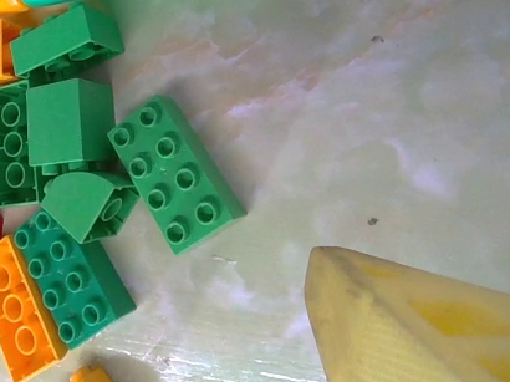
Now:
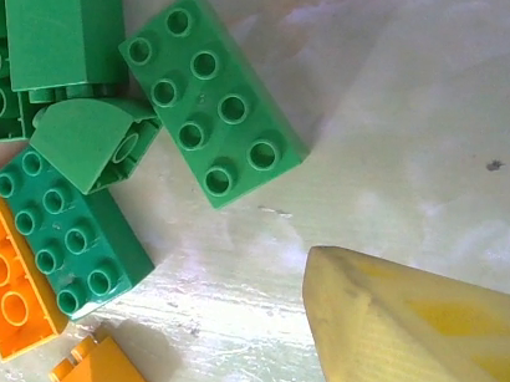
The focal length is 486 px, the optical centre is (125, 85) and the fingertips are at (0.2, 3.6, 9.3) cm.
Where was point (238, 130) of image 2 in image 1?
[188, 195]
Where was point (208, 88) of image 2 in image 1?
[168, 164]
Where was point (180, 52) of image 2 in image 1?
[149, 138]
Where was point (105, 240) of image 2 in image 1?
[96, 282]
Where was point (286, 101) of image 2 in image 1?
[230, 174]
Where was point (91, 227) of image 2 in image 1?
[86, 271]
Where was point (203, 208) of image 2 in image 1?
[171, 257]
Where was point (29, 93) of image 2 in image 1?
[42, 168]
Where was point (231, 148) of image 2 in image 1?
[184, 209]
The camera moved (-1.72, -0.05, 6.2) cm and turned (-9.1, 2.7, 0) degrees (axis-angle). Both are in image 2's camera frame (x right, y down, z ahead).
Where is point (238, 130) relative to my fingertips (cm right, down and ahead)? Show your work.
In image 1: (188, 195)
Lens distortion: small
Without the rotation = (188, 195) rotated by (9.1, -2.7, 0) degrees = (164, 116)
Disparity in x = 164 − 238 = -74 px
Pixels from centre = 164 − 125 = 39 px
Depth = (focal length × move right − pixels from centre × move ahead) ÷ disparity = (486 × (-1.72) − 39 × 6.2) ÷ (-74) = (-835.92 − 241.8) ÷ (-74) = -1077.72 ÷ (-74) = 14.6 cm
Right of the camera = (x − centre x) × depth ÷ focal length = (238 − 125) × 14.6 ÷ 486 = 3.4 cm
Down from the camera = (y − centre y) × depth ÷ focal length = (130 − 85) × 14.6 ÷ 486 = 1.4 cm
From the fingertips = (right, down, depth) − fingertips = (3.4, 1.4, 14.6) − (0.2, 3.6, 9.3) = (3.2, -2.2, 5.3) cm
Would closing now pinch that exact spot? no
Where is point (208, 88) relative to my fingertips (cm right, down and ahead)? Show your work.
In image 1: (168, 164)
Lens distortion: small
Without the rotation = (168, 164) rotated by (9.1, -2.7, 0) degrees = (145, 86)
Disparity in x = 145 − 208 = -63 px
Pixels from centre = 145 − 125 = 20 px
Depth = (focal length × move right − pixels from centre × move ahead) ÷ disparity = (486 × (-1.72) − 20 × 6.2) ÷ (-63) = (-835.92 − 124) ÷ (-63) = -959.92 ÷ (-63) = 15.2 cm
Right of the camera = (x − centre x) × depth ÷ focal length = (208 − 125) × 15.2 ÷ 486 = 2.6 cm
Down from the camera = (y − centre y) × depth ÷ focal length = (88 − 85) × 15.2 ÷ 486 = 0.1 cm
From the fingertips = (right, down, depth) − fingertips = (2.6, 0.1, 15.2) − (0.2, 3.6, 9.3) = (2.4, -3.5, 5.9) cm
Would closing now pinch that exact spot? no
